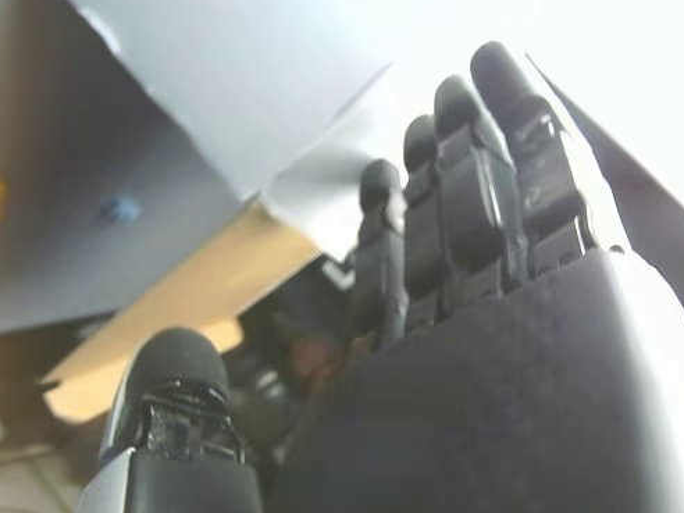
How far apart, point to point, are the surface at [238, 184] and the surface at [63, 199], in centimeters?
around 27.7cm
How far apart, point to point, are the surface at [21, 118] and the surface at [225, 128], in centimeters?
around 19.3cm
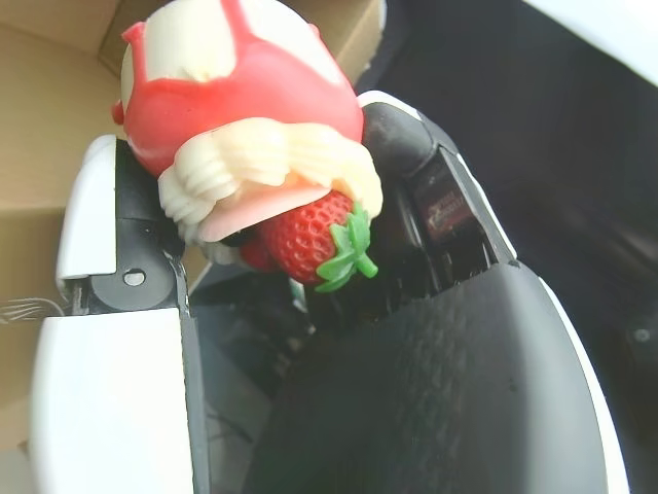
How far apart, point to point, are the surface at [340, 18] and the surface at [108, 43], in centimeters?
around 17.3cm
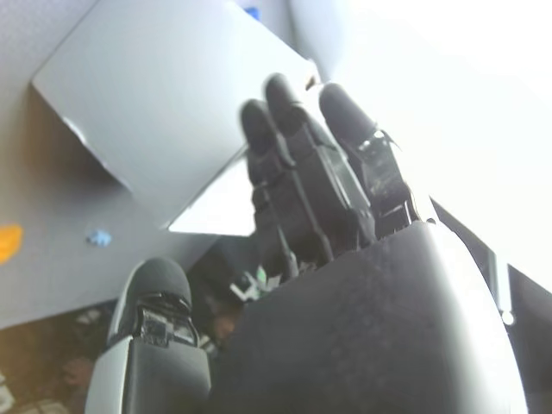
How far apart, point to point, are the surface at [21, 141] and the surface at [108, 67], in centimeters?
around 11.7cm
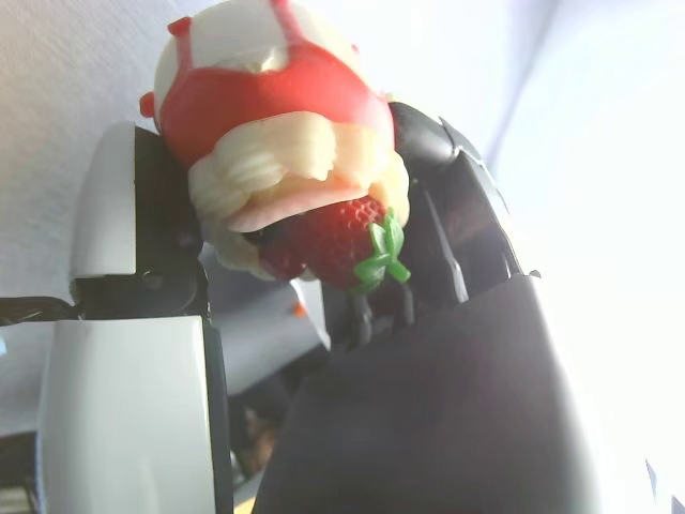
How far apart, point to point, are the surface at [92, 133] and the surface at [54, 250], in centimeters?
around 8.0cm
